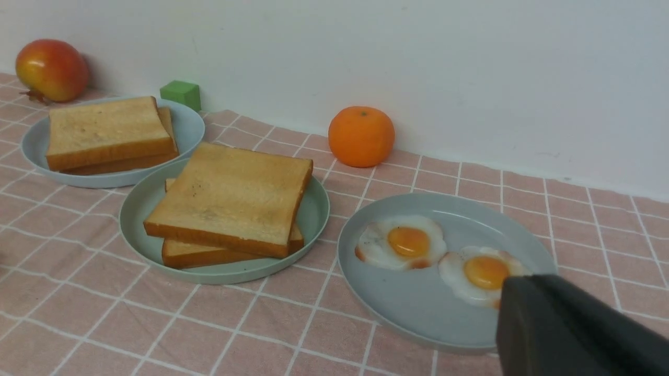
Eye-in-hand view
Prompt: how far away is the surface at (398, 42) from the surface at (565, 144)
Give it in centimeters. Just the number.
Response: 22.1

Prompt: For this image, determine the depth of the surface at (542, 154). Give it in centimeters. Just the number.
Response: 55.2

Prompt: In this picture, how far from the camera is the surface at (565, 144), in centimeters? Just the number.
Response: 53.8

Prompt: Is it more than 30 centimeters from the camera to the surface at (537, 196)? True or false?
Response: true

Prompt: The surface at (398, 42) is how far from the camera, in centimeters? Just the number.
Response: 52.3

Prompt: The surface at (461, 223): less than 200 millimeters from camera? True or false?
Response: false

